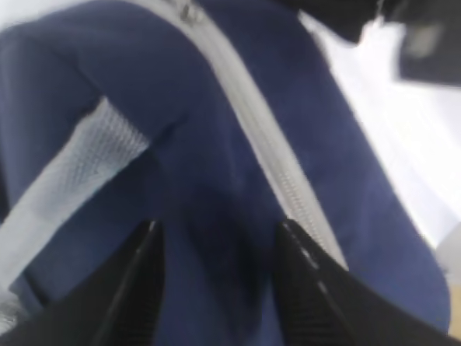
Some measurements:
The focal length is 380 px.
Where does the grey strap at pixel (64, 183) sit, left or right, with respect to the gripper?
Left.
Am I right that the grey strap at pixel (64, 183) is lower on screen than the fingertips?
No.
